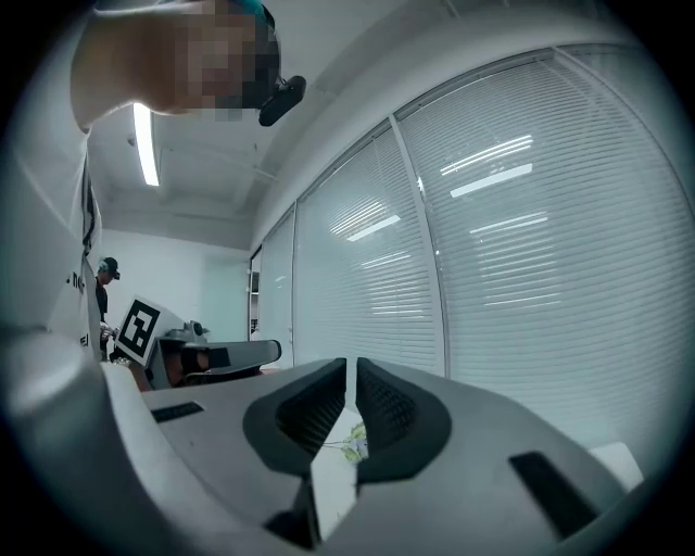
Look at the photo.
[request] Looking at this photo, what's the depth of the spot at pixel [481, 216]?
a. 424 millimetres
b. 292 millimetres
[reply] a
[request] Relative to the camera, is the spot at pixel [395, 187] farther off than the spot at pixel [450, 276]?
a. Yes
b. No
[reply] a
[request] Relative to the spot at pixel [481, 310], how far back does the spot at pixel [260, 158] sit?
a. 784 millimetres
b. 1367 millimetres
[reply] b
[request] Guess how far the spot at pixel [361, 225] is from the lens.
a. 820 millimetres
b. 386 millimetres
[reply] a
